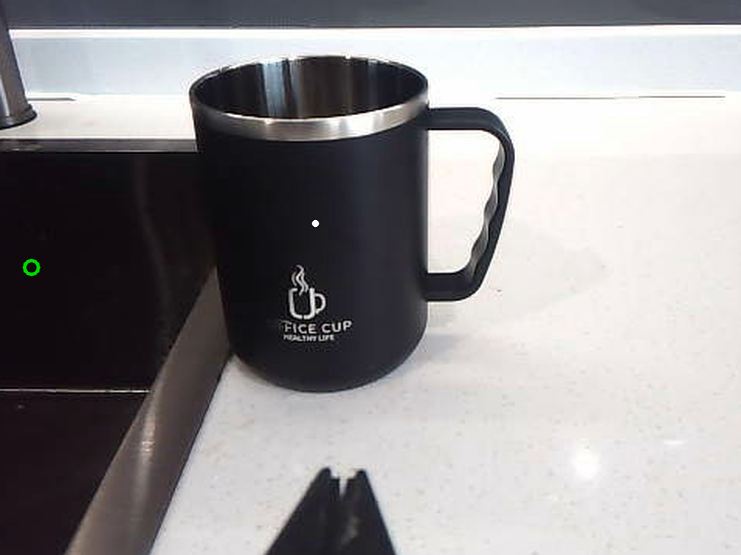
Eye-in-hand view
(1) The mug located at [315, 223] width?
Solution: 10.9cm wide.
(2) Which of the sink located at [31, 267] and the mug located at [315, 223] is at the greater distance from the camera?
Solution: The sink, it's more distant.
